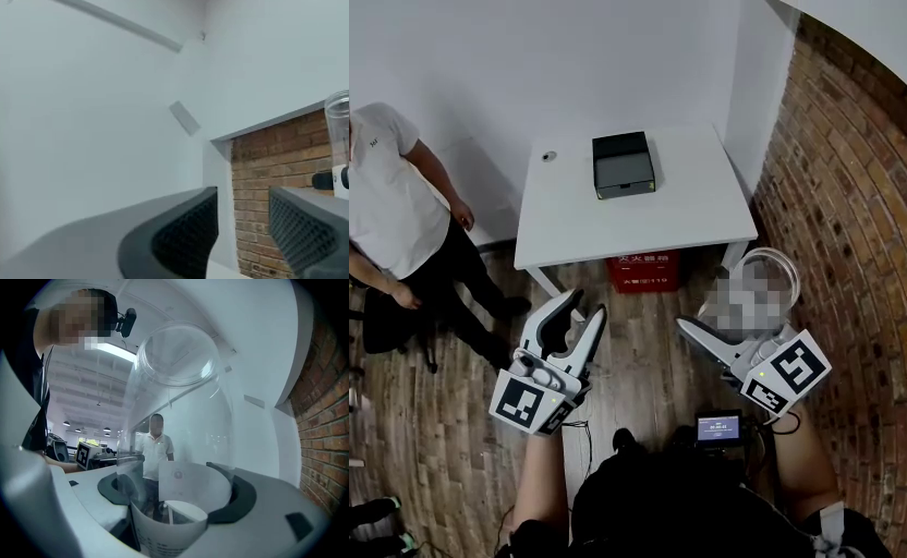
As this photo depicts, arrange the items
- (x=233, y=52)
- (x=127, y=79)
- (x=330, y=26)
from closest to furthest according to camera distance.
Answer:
(x=330, y=26) < (x=233, y=52) < (x=127, y=79)

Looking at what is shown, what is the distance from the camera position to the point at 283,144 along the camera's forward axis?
708 millimetres

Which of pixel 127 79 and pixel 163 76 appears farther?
pixel 163 76

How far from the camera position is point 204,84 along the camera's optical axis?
1.111m

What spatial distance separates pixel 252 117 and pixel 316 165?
36.8 centimetres

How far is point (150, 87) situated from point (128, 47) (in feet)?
1.018

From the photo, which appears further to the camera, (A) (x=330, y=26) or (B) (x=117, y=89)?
(B) (x=117, y=89)

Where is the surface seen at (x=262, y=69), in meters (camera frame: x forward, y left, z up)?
(0.699, -0.413, 0.345)

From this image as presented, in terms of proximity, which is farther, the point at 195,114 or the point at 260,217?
the point at 195,114

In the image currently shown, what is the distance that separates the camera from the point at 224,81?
95.8cm

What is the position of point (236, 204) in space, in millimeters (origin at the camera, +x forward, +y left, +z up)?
(966, -346, -402)

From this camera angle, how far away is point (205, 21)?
1379mm

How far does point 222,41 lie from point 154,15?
22.41 inches

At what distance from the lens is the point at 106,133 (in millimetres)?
968

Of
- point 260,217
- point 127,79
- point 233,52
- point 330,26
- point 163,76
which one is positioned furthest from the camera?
point 163,76

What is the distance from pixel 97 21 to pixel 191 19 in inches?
30.32

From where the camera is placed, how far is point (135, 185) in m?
0.978

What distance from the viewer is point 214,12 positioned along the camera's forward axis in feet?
4.131

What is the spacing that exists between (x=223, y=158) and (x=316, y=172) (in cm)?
58.0

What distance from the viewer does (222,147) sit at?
1.070 m

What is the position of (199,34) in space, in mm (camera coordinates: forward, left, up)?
(1322, -164, 914)

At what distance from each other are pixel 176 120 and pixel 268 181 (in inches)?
27.26

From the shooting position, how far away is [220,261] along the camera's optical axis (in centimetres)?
88.8
